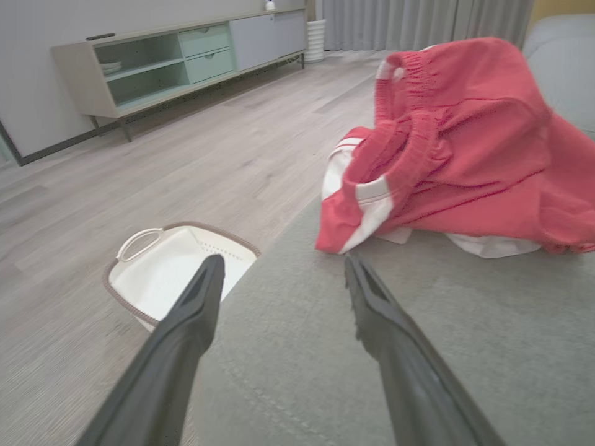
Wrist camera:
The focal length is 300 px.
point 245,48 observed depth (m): 2.280
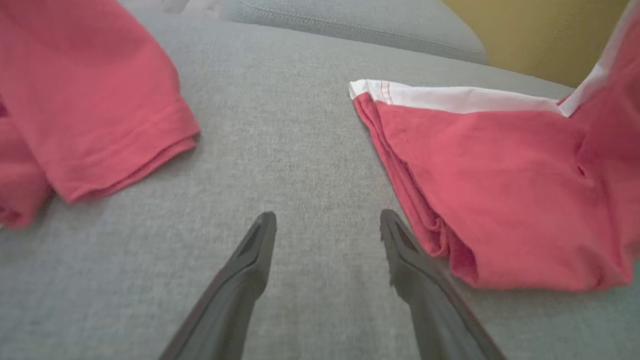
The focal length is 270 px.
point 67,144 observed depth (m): 0.118
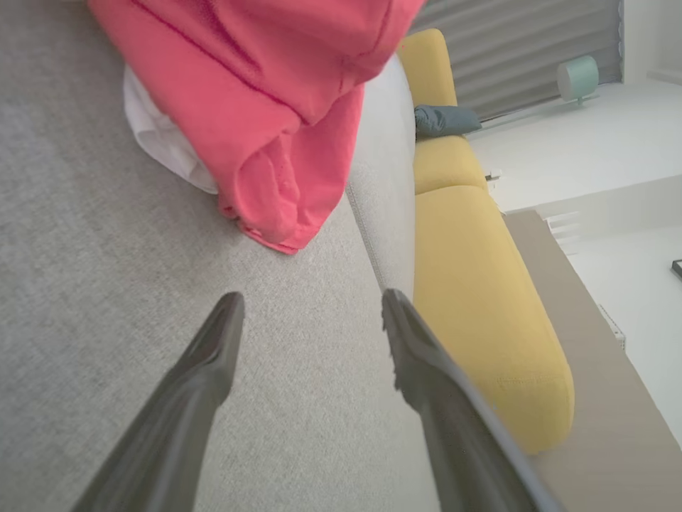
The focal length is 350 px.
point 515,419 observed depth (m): 0.782
